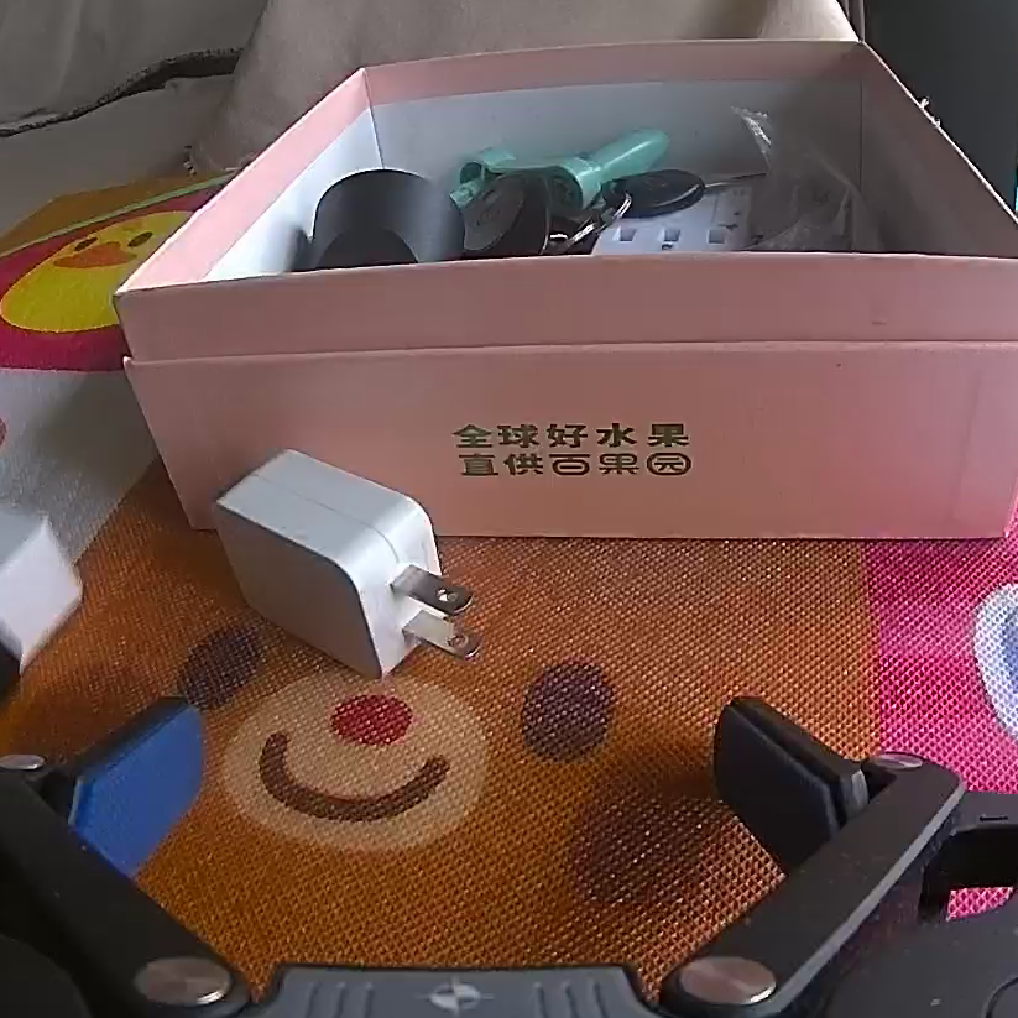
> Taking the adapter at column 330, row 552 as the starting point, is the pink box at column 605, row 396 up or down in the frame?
up
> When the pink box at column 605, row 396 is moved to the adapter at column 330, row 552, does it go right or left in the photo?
left
